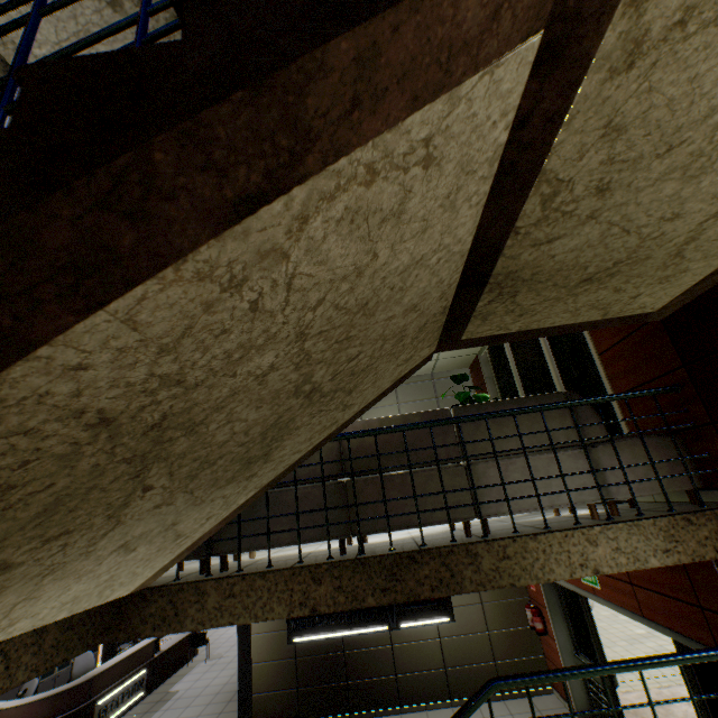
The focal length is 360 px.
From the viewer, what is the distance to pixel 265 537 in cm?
305

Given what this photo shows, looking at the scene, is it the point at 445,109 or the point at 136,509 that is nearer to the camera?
the point at 445,109

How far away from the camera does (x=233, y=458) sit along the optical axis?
6.20 feet

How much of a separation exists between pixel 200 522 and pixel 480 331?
2507 mm

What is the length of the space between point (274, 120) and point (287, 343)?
31.0 inches

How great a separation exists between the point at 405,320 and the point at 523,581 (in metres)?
2.06

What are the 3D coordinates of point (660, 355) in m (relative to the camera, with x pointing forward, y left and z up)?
(3.32, -2.79, 0.04)

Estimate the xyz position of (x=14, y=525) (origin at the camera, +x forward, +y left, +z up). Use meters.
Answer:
(1.10, 1.06, -0.51)

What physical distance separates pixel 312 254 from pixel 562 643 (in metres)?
8.53

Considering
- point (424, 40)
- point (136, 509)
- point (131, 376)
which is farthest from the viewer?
point (136, 509)

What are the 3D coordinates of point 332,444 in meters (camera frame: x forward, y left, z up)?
(3.32, 0.24, -0.79)

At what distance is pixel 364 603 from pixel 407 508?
787 mm

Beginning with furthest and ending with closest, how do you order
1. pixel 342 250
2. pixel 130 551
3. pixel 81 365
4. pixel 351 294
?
pixel 130 551 > pixel 351 294 > pixel 342 250 > pixel 81 365

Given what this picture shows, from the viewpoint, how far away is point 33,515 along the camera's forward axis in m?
1.12

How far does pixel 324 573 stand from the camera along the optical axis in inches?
103

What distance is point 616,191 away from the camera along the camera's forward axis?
1664 mm

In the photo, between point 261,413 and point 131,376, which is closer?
point 131,376

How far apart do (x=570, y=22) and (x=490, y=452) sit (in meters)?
2.79

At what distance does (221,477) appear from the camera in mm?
1987

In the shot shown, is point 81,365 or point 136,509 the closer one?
point 81,365

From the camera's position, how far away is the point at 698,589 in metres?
3.28

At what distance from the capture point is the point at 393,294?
1643mm

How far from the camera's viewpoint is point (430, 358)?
3199 mm
